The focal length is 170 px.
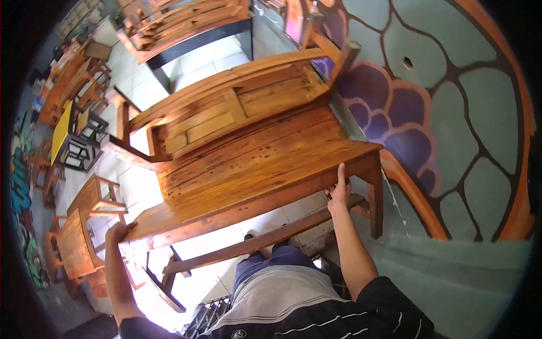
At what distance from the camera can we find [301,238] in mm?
1447

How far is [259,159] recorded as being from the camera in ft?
2.62

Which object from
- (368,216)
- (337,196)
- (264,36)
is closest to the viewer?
(337,196)

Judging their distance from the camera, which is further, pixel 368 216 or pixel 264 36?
pixel 264 36

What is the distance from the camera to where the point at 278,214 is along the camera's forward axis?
1485 millimetres

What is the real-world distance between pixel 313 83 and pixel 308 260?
919 millimetres

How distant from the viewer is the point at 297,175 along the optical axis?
0.47 meters

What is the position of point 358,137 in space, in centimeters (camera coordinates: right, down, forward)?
(43.4, -19.4, 81.8)

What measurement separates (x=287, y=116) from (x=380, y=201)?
0.58 metres

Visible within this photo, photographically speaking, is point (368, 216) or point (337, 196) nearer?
point (337, 196)

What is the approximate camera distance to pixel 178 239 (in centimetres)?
42.0

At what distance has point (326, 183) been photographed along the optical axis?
485 millimetres

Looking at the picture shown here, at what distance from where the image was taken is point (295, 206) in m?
1.46

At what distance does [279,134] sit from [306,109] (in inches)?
8.05

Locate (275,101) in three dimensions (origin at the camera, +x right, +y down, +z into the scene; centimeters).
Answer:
(-0.1, -36.9, 82.1)

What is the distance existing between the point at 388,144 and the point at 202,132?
876 mm

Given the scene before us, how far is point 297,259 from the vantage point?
0.70m

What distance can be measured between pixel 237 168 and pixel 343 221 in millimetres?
517

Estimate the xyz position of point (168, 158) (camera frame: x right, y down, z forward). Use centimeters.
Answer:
(-49.8, -7.7, 69.3)

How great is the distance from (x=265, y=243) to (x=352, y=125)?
2.296 ft

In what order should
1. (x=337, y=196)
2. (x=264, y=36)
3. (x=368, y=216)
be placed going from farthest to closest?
1. (x=264, y=36)
2. (x=368, y=216)
3. (x=337, y=196)

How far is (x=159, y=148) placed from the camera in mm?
750
